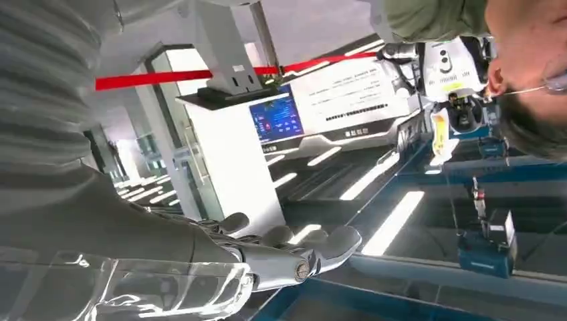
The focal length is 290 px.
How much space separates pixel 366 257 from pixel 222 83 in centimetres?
198.1

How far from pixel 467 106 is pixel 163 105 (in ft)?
11.364

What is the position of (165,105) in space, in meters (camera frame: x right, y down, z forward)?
(-1.575, -0.757, 3.848)

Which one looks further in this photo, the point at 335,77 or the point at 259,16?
the point at 335,77

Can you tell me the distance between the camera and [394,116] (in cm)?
754.8

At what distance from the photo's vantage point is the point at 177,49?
11.156 feet

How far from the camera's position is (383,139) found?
7.982m

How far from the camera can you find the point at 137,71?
12.798ft

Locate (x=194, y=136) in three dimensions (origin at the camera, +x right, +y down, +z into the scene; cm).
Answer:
(-105.7, -30.9, 344.7)

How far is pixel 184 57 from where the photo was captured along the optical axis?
3.452 m

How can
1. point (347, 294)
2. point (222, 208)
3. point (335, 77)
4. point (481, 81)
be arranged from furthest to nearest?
1. point (335, 77)
2. point (222, 208)
3. point (347, 294)
4. point (481, 81)

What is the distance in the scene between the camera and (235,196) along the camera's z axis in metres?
3.787

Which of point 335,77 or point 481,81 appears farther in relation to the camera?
point 335,77

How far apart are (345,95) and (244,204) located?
215.22 inches

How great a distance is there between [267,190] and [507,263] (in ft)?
9.804

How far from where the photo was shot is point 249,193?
396.3 cm

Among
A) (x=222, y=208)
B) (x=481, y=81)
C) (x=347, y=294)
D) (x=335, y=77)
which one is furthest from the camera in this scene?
(x=335, y=77)

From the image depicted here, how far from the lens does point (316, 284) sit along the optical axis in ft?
7.903

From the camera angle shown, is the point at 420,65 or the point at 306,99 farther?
the point at 306,99

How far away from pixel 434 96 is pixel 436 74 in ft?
0.455

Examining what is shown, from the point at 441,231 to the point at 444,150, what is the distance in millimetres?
1755

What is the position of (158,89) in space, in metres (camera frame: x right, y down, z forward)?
(-1.657, -0.961, 3.805)

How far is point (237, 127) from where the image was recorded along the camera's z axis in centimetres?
387.3
